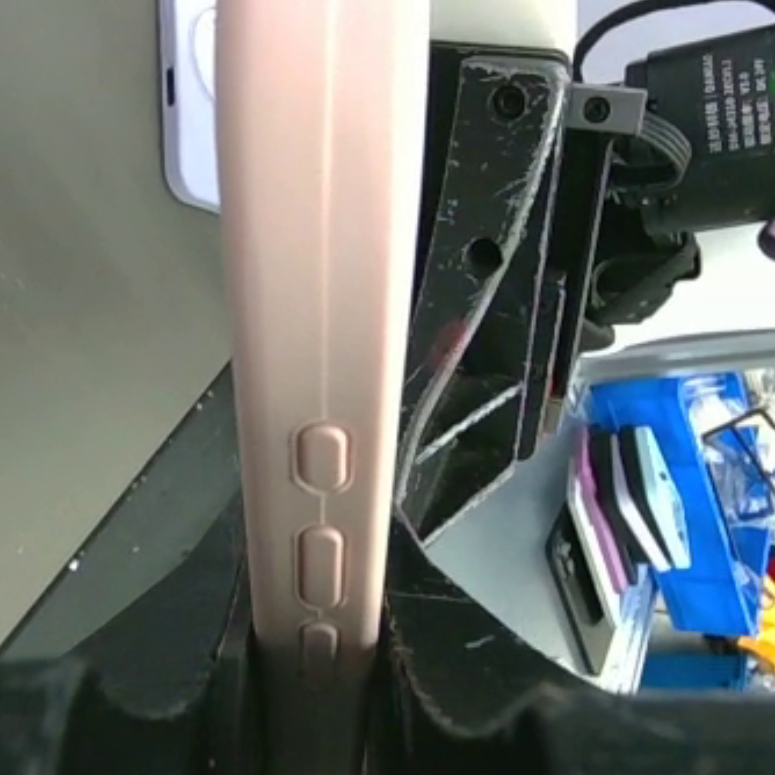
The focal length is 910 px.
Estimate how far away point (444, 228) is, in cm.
19.5
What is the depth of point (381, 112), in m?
0.061
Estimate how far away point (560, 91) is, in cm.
19.0
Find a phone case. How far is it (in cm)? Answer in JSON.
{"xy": [323, 5], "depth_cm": 5.8}
